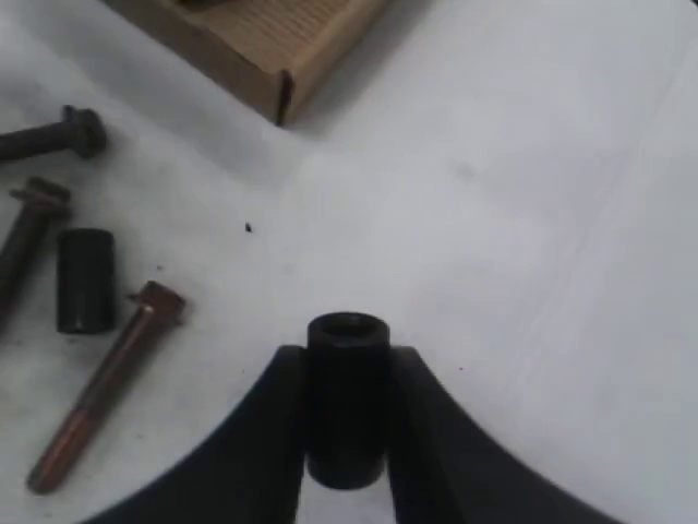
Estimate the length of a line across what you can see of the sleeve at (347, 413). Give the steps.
True span ≈ 3.6 cm
Endpoints: (346, 489), (350, 313)
Apparent span = √((350 - 346)² + (489 - 313)²) = 176 px
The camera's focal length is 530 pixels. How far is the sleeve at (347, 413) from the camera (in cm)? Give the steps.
Distance = focal length · true span / apparent span = 530 · 3.6 / 176 = 10.8 cm
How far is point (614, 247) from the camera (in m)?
0.237
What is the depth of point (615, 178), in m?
0.246
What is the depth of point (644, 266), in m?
0.237
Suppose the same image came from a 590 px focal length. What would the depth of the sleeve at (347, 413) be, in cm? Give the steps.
Distance = focal length · true span / apparent span = 590 · 3.6 / 176 = 12.1 cm
